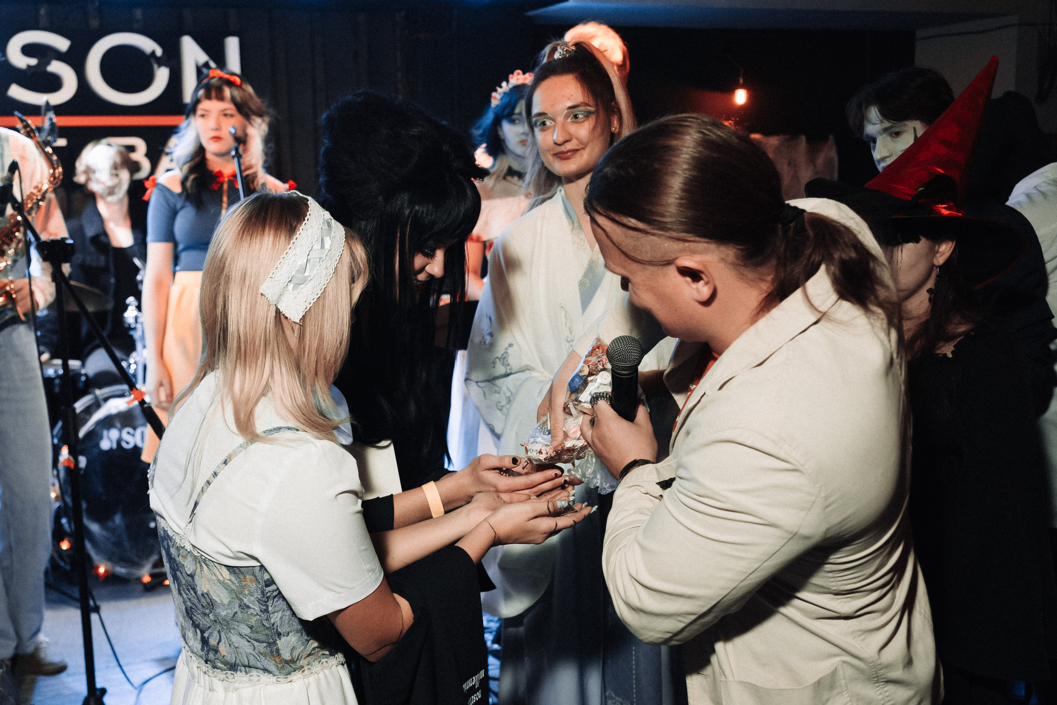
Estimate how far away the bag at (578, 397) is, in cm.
157.0
